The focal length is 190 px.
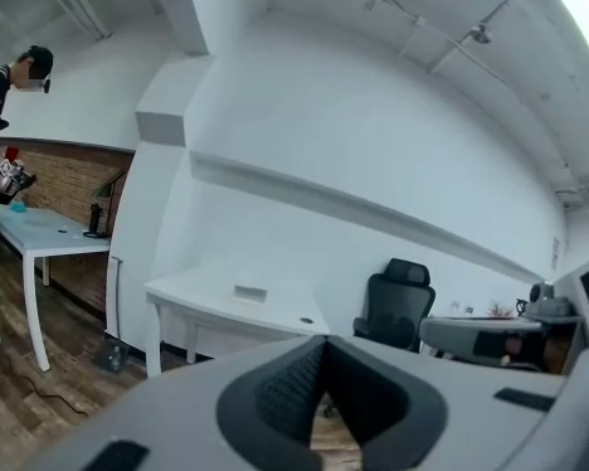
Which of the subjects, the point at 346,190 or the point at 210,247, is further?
the point at 210,247

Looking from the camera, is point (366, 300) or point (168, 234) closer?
point (168, 234)

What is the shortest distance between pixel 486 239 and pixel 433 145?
100.6cm

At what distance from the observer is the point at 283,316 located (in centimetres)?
79.5

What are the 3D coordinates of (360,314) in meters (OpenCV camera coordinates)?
(0.490, 0.605, 1.314)

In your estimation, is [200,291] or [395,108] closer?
[200,291]

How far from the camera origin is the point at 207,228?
4.193 feet

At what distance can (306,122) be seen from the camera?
1.16m

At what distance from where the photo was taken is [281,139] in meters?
1.15

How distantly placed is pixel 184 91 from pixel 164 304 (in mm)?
1179

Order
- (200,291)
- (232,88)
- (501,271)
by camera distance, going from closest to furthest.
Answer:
(200,291) → (232,88) → (501,271)

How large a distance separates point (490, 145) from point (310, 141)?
1.95 meters

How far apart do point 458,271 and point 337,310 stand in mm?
1212

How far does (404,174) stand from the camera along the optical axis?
118.3 centimetres

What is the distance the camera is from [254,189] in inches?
50.78

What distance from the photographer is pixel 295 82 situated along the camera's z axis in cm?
116.3

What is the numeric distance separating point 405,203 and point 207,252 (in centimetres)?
142.1

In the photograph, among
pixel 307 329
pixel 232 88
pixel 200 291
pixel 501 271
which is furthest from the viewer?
pixel 501 271

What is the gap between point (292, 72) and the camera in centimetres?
116.3

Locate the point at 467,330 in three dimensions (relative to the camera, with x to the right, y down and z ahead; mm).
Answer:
(116, 66, 88)

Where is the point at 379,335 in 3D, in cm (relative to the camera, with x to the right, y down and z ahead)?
(58.5, 72.0, 115.7)

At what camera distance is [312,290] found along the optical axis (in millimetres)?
1301

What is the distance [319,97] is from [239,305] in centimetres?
138.1
